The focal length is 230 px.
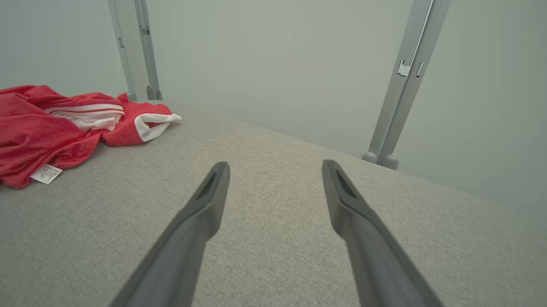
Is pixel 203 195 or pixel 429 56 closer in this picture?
pixel 203 195

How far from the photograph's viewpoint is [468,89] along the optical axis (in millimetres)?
523

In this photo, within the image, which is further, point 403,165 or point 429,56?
point 403,165

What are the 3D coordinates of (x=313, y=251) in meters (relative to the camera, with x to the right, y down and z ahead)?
(0.038, 0.094, 0.227)

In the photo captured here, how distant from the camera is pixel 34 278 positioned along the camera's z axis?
193 mm

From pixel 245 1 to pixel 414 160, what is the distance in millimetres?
658

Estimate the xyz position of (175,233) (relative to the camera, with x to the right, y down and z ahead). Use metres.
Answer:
(-0.029, 0.024, 0.068)

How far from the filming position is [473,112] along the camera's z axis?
1.752ft

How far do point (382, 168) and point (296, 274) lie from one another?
0.828 ft

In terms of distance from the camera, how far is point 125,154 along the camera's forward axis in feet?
1.145

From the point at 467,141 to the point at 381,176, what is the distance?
36.3 centimetres

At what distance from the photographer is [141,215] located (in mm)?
251

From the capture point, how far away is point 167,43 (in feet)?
2.929

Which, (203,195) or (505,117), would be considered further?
(505,117)

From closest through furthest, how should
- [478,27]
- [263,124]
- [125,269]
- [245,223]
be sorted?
[125,269] < [245,223] < [478,27] < [263,124]

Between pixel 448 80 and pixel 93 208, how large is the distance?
70.5 centimetres

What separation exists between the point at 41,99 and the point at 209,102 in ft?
1.995

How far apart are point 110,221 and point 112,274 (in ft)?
0.211

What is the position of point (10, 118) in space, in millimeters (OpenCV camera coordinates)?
(-329, -44, 268)

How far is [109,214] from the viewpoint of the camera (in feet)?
0.819

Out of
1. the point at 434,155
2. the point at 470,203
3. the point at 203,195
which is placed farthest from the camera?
the point at 434,155

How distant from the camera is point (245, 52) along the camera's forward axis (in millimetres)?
740

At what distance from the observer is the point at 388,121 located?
625 millimetres
